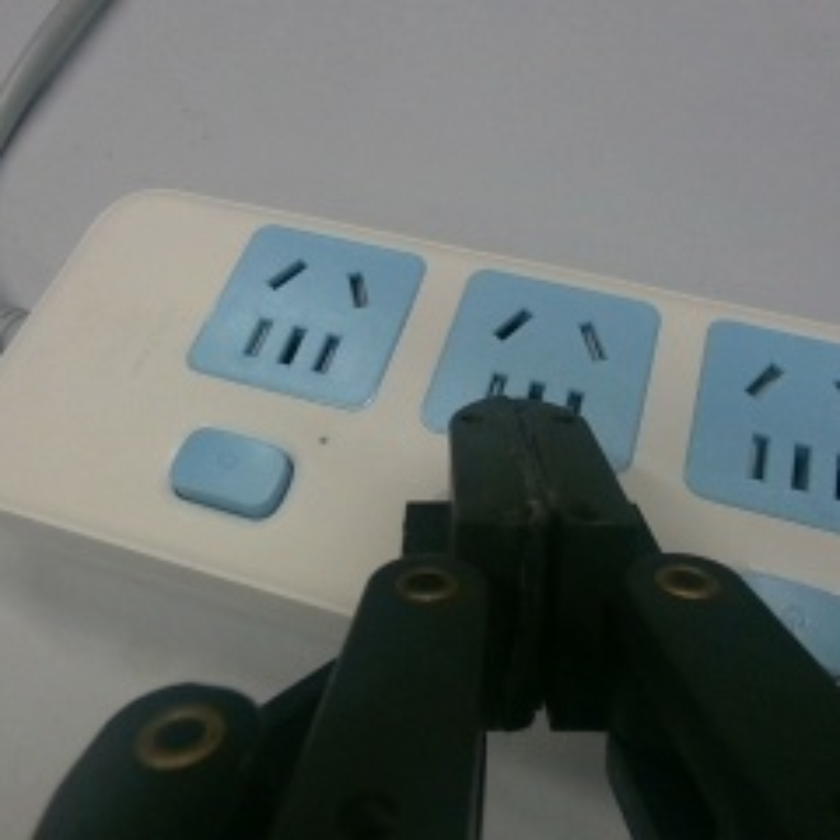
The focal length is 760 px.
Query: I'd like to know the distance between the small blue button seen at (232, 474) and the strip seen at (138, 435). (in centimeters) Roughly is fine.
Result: 2 cm
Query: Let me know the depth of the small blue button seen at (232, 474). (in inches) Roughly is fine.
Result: 5 in
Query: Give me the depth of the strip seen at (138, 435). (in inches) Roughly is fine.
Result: 5 in
